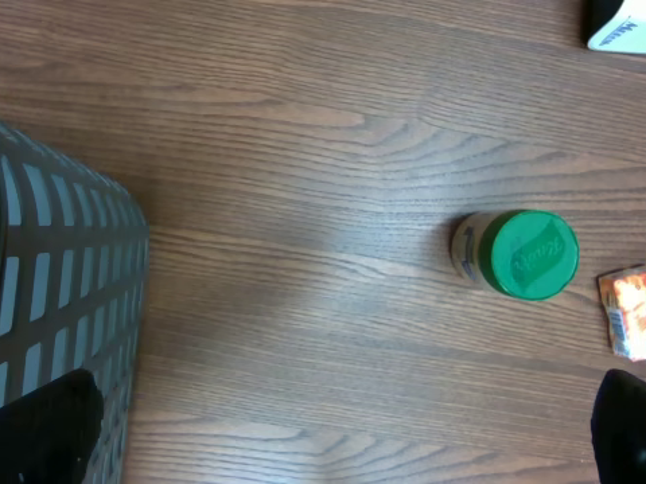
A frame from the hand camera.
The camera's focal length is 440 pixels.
Give me the range from the camera to the surface at [35, 36]. I need it in centimetres. Roughly is fine. Leave out the unit. 36
Give me the range from the camera to the surface at [255, 398]. I need it in centimetres. Roughly is fine. Leave out the unit. 39
Give me the range from the camera to the surface at [12, 231]. I need it in centimetres. Roughly is fine. Leave out the unit. 14
Give me the range from the camera to the surface at [544, 84]. I need it in centimetres. Roughly is fine. Leave out the unit. 39
Give me the range from the camera to the surface at [501, 264]. I need it in centimetres. Roughly is fine. Leave out the unit. 31
Give me the range from the camera to the surface at [534, 136]. I need it in centimetres. Roughly is fine. Leave out the unit. 39
